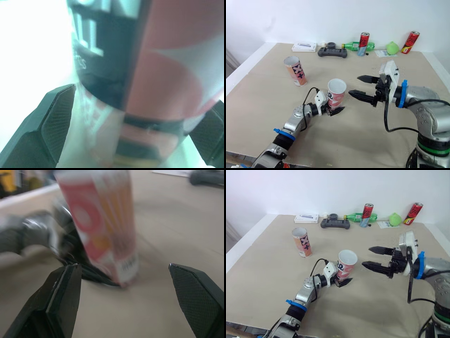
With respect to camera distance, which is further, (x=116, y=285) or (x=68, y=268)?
(x=116, y=285)

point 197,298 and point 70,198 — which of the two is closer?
point 197,298

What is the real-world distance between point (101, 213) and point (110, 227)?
0.02 m

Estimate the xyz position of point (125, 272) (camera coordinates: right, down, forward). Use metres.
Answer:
(0.018, 0.024, 0.188)

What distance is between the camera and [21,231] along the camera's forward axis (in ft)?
0.80

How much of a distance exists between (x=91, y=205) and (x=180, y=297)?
10.1cm

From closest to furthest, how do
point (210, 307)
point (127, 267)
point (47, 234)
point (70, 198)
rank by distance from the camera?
point (210, 307) → point (70, 198) → point (127, 267) → point (47, 234)

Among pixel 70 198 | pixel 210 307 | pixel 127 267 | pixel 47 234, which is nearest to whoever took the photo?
pixel 210 307

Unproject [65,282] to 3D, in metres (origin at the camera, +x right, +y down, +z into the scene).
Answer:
(-0.023, 0.014, 0.069)

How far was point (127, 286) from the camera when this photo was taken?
20.7 cm

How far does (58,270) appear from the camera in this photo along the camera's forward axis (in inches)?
3.10

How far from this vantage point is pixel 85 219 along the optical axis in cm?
13.5

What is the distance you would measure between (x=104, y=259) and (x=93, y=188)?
8.3cm

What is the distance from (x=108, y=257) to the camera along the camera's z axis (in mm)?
168

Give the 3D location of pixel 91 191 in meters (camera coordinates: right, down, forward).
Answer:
(-0.018, -0.055, 0.118)

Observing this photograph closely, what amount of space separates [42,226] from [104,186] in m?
0.18

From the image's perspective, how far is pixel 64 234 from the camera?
8.40 inches

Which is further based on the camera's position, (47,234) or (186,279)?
(47,234)

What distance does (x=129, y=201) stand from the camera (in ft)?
0.46

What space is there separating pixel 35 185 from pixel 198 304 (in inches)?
43.46

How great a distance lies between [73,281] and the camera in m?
0.08

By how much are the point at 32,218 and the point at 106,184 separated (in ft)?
0.65

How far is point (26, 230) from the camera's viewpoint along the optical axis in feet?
0.80
